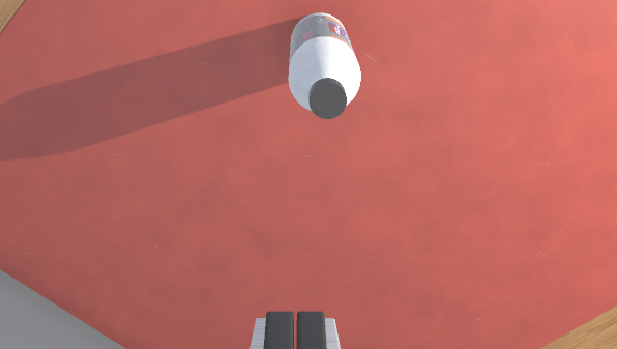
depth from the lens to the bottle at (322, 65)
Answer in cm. 42.2 cm
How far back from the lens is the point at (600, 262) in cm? 72.8 cm
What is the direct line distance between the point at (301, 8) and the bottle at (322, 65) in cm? 16.9 cm
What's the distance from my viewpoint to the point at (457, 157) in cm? 64.8 cm
